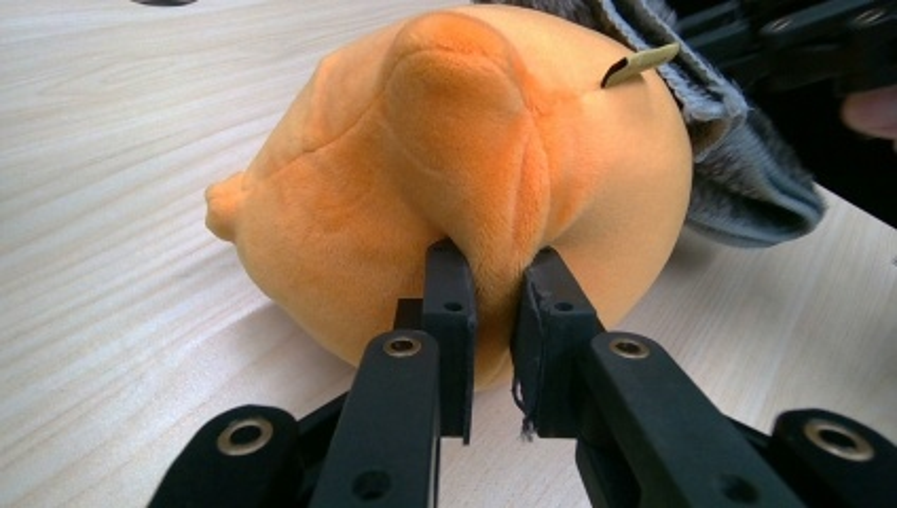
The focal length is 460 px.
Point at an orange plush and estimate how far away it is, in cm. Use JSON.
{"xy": [455, 134], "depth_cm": 8.6}
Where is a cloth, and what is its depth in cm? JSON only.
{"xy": [756, 206], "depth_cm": 17.8}
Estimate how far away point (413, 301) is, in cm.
9.6
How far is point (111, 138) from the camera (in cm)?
20.6
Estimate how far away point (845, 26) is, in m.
0.126
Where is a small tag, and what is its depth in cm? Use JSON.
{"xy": [637, 66], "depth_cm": 9.8}
